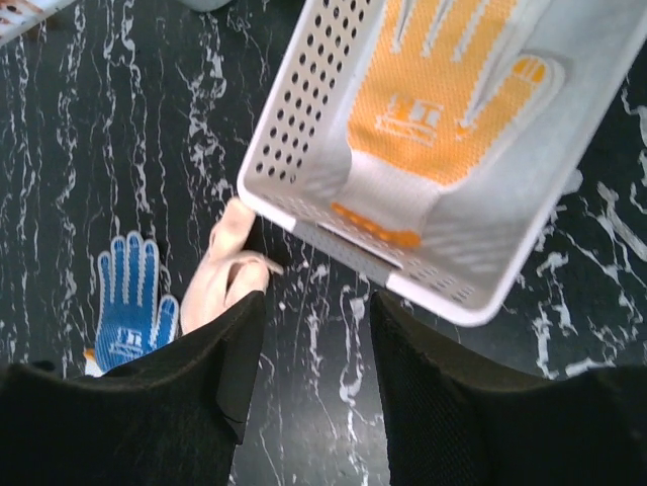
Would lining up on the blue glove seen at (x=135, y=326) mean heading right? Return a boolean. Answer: false
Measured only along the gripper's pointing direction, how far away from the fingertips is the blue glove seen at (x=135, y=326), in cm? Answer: About 15.8 cm along the axis.
